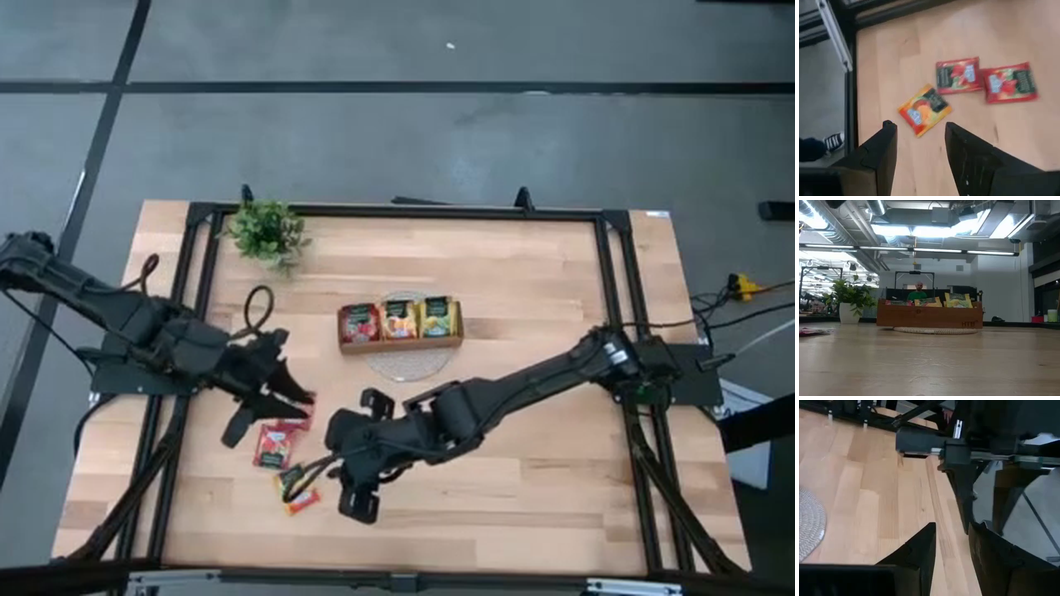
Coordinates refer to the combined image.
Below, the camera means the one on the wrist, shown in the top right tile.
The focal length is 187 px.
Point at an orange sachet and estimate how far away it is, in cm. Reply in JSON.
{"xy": [923, 108], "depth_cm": 32.9}
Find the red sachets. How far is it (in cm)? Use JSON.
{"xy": [987, 78], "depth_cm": 31.8}
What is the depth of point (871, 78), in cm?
38.7
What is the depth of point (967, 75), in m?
0.33
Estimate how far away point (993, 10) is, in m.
0.36
